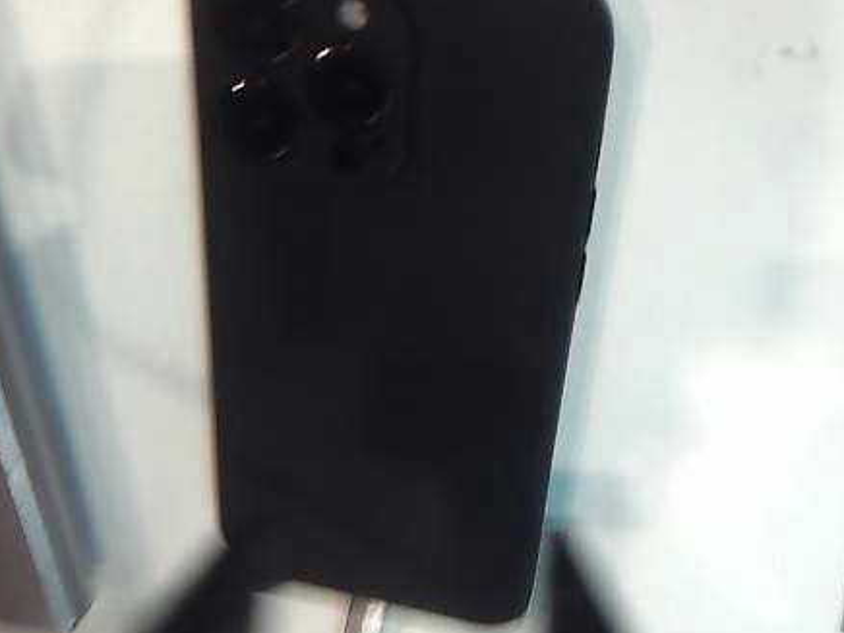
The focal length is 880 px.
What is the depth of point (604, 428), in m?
0.202
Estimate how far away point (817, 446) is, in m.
0.192
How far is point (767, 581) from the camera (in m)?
0.211
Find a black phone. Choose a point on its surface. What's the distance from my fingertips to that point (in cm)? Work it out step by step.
Where the fingertips would meet: at (407, 552), depth ≈ 9.6 cm
Black phone: at (403, 97), depth ≈ 16.6 cm
Forward = object depth - fingertip depth = 16.6 - 9.6 = 7.0 cm
Right of the fingertips ≈ -0.7 cm
Down from the fingertips ≈ -5.8 cm
Total distance = sqrt(forward^2 + right^2 + down^2) = sqrt(7.0^2 + (-0.7)^2 + (-5.8)^2) = 9.1 cm
